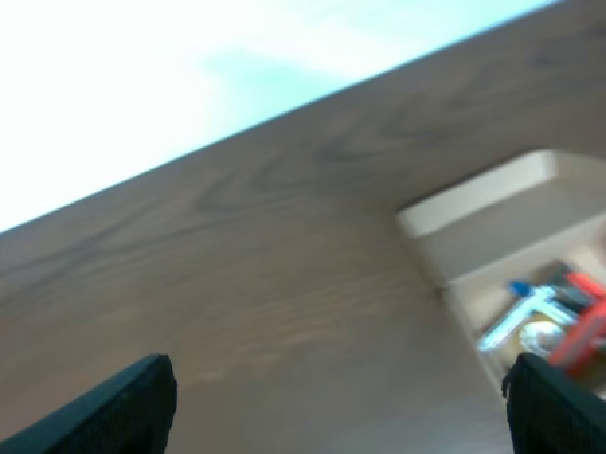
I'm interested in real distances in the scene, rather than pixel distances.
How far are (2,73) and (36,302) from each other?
0.338 m

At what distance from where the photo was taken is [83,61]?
0.531 meters

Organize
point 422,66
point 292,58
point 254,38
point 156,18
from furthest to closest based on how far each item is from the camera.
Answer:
point 422,66 > point 292,58 > point 254,38 > point 156,18

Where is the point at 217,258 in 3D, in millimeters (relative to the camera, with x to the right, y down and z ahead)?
(-119, 44, 624)

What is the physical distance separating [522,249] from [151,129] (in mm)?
522

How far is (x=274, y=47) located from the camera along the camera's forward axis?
22.88 inches

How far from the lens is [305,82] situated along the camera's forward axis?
2.121 feet

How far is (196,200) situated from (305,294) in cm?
23.4

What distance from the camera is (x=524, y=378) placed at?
8.2cm

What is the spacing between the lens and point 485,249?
0.446m

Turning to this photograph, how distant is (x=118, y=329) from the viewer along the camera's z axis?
624 millimetres

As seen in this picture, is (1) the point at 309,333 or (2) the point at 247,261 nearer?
(1) the point at 309,333

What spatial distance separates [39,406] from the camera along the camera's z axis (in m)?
0.611

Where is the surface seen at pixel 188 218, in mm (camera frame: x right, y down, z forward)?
(-169, -13, 664)

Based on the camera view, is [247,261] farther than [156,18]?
Yes

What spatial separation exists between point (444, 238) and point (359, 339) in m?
0.160

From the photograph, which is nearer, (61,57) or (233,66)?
(61,57)

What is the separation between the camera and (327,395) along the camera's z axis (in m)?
0.508

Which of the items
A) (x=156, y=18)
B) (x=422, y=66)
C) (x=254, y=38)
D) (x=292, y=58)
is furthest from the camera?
(x=422, y=66)

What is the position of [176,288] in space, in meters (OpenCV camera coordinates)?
(-0.175, 0.085, 0.623)

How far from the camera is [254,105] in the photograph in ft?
2.170

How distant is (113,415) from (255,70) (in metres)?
0.586

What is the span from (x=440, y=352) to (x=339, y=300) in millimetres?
136
